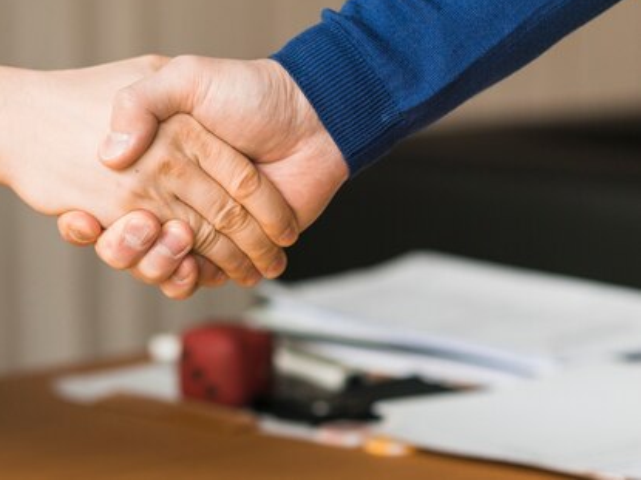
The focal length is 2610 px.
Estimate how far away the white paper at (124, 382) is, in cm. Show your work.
Edge pixels: (53, 384), (178, 381)
Physical span ≈ 8.0 cm
Apparent span = √((178 - 53)² + (384 - 381)²) = 125 px
Distance = focal length · physical span / apparent span = 2610 · 8.0 / 125 = 167.0 cm
